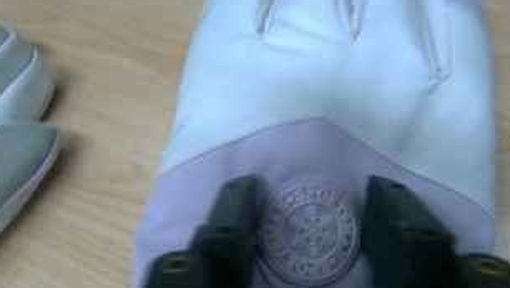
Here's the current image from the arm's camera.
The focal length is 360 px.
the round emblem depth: 90 mm
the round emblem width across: 24 mm
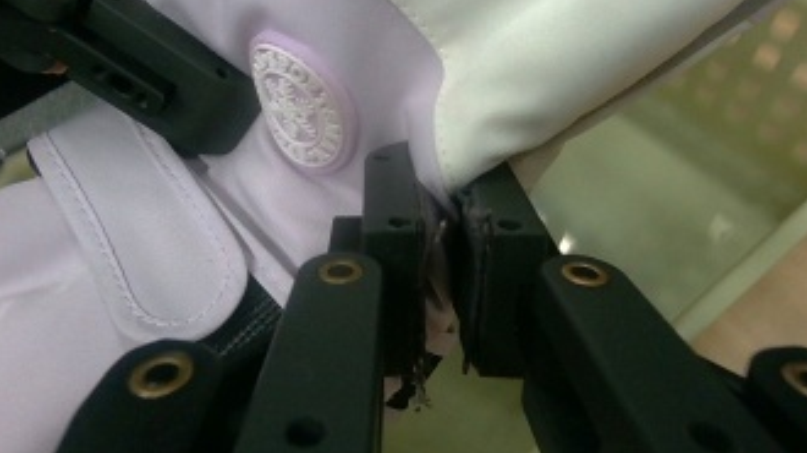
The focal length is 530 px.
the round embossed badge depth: 103 mm
